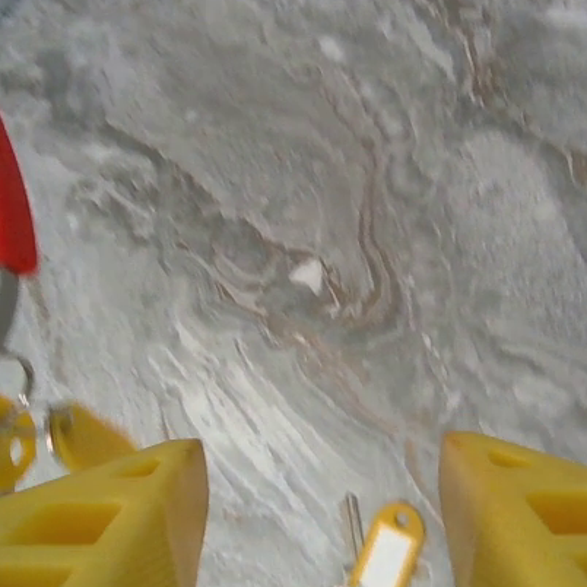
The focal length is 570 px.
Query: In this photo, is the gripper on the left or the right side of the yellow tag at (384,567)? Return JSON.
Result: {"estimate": "left"}
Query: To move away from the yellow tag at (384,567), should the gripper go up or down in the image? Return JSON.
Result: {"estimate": "up"}
